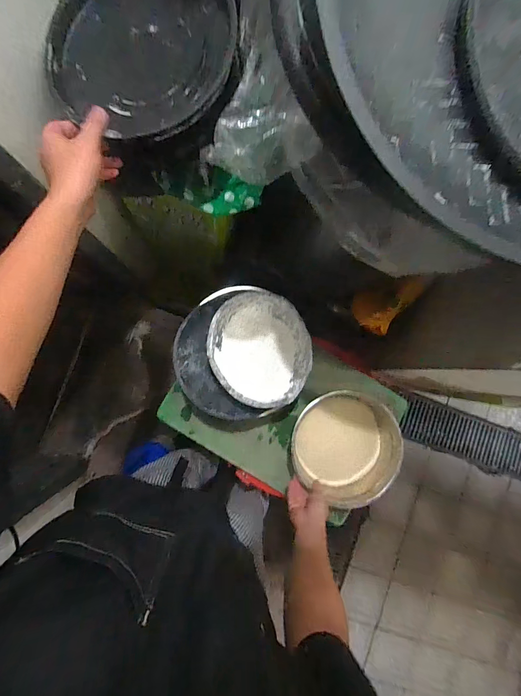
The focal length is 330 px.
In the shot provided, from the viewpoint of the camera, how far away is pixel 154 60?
0.521 meters

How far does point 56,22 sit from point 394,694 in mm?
2531

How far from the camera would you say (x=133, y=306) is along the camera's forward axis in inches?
56.24

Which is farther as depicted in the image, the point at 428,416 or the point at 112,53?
the point at 428,416

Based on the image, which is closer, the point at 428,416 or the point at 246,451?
the point at 246,451

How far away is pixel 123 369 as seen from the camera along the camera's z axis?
1455mm

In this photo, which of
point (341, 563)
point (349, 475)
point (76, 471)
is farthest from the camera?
point (341, 563)

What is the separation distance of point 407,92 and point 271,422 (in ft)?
2.502

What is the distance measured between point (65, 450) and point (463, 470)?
6.014 feet

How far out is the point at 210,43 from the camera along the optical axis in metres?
0.533

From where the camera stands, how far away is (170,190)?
58.6 cm

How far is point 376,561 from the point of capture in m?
1.522

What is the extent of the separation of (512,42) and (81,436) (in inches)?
63.07

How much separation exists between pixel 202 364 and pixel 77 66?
552 millimetres

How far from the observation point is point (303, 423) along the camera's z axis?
2.917 feet

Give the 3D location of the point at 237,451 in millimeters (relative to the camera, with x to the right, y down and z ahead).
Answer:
(-62, 284, 900)

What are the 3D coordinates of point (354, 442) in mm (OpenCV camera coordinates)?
(254, 256, 892)

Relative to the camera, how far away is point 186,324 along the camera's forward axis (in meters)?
0.760

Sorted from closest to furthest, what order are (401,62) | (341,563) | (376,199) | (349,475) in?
1. (401,62)
2. (376,199)
3. (349,475)
4. (341,563)

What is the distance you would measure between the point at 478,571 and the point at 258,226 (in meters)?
1.859

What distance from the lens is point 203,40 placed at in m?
0.529

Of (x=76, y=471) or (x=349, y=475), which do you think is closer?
(x=349, y=475)

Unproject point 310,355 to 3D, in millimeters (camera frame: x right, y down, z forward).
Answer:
(122, 19, 799)
